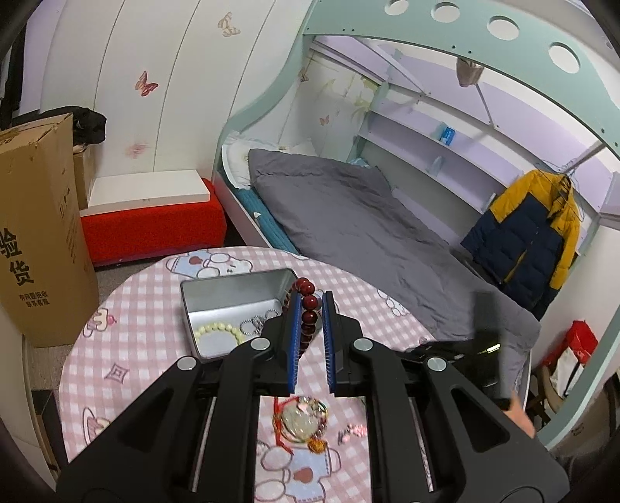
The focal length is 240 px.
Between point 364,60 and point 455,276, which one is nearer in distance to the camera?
point 455,276

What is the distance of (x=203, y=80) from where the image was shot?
95.4 centimetres

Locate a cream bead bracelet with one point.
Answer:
[218,332]

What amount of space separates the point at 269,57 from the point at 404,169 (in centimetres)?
125.6

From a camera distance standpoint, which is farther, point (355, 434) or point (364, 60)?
point (364, 60)

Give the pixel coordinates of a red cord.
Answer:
[278, 423]

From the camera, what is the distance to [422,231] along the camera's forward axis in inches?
50.93

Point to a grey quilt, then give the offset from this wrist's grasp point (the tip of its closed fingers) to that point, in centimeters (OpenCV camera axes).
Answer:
[368,231], offset (26.2, -6.6, 95.1)

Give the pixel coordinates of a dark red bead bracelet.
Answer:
(309, 309)

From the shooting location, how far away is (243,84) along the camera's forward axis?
110.4 cm

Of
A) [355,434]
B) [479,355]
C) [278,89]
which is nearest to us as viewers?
[479,355]

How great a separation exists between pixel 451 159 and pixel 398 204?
1.648 ft

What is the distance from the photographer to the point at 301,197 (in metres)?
1.121

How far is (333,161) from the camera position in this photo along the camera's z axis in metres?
1.496

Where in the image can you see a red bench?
(154, 228)

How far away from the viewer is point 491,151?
3.811ft

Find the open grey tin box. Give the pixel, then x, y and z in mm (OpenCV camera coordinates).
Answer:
[229, 293], at (-102, 69, 281)

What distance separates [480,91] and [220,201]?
153.2 centimetres

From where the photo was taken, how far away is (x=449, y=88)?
1276 millimetres

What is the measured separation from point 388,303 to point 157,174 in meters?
1.286

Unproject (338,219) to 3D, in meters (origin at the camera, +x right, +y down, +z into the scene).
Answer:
(0.123, -0.087, 1.084)

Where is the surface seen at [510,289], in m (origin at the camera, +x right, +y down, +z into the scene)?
(1.141, 0.293, 0.998)

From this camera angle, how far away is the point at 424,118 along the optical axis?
147.7cm
